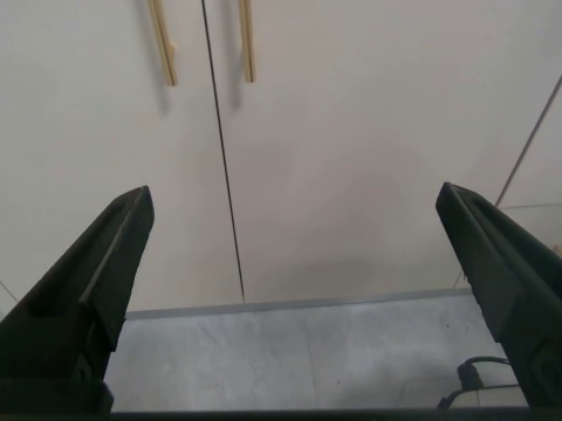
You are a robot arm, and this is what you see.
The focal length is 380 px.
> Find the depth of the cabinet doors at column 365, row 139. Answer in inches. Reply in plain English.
18.9 inches, roughly.
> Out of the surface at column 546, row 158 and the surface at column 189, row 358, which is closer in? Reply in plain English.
The surface at column 546, row 158 is nearer the lens.
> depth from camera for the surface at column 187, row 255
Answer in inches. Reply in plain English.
Somewhere near 23.6 inches.
